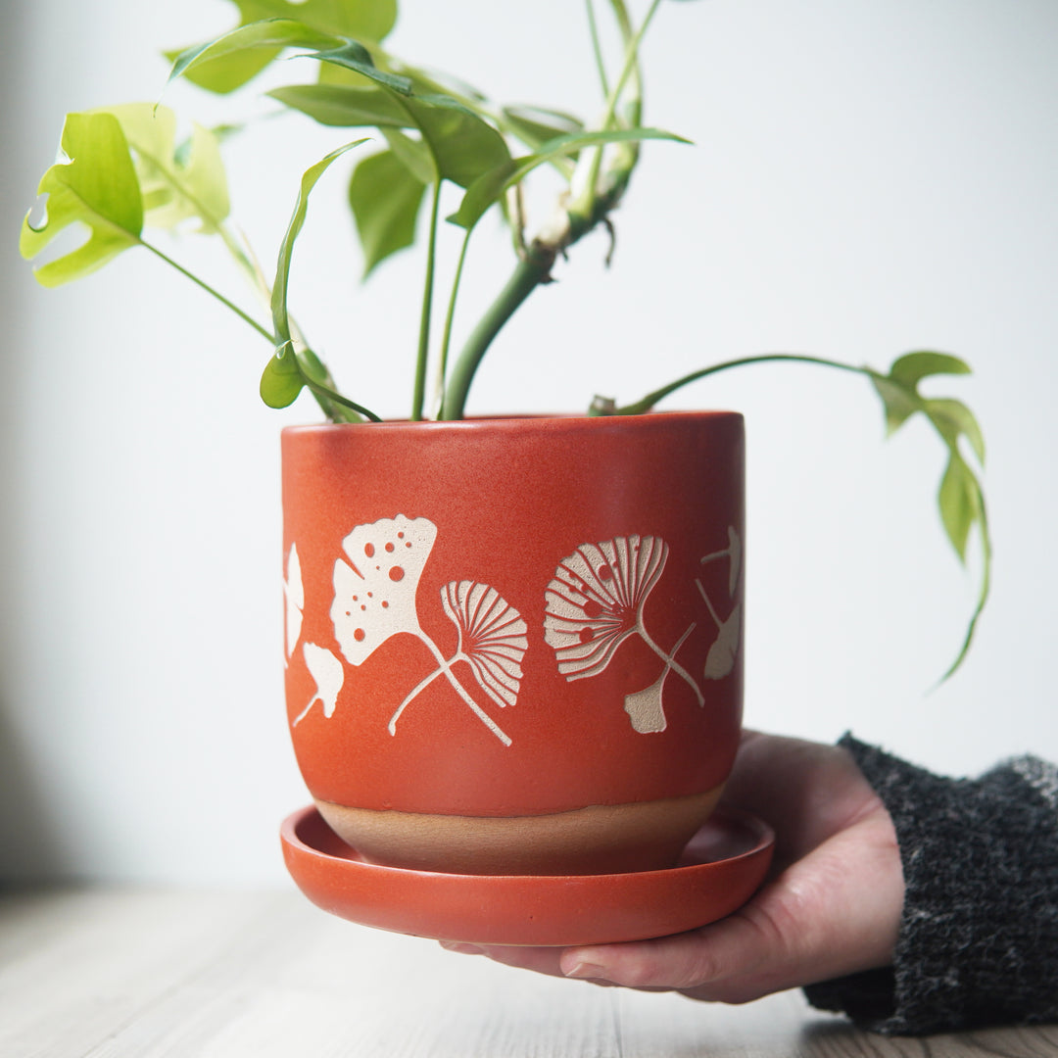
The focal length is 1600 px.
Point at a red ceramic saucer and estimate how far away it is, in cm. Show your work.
Pixel: (536, 898)
Edges: (303, 889), (759, 882)
Size in the image = √((759 - 303)² + (889 - 882)²) = 456 px
Physical size ≈ 13.4 cm
Depth = focal length · physical size / size in the image = 1600 · 13.4 / 456 = 47.0 cm
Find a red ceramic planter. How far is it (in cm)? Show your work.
Pixel: (514, 635)
Edges: (299, 762), (743, 502)
Size in the image = √((743 - 299)² + (762 - 502)²) = 515 px
Physical size ≈ 15.3 cm
Depth = focal length · physical size / size in the image = 1600 · 15.3 / 515 = 47.5 cm
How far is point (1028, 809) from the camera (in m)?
0.584
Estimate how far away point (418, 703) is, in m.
0.473
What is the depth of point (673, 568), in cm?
48.2
